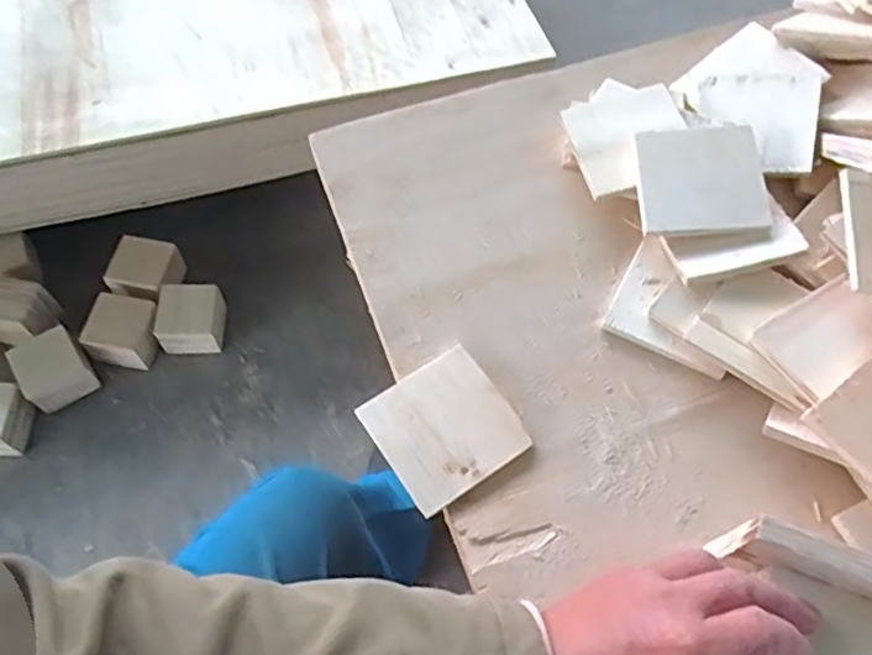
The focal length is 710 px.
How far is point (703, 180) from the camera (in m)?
0.551
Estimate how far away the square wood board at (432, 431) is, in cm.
49.4
